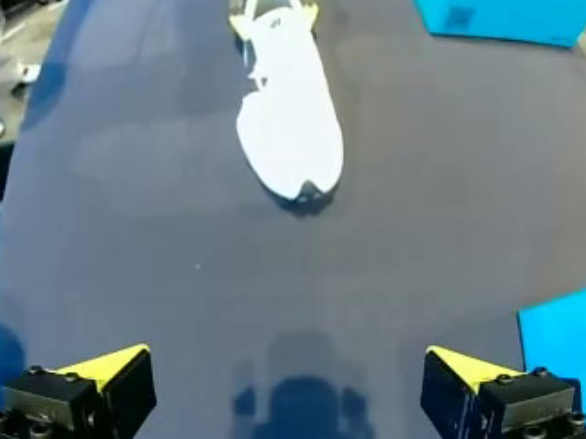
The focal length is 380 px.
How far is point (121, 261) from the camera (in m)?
0.394
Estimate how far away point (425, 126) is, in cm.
44.1
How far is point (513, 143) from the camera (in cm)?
43.1
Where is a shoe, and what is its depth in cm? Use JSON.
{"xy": [290, 134], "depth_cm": 36.3}
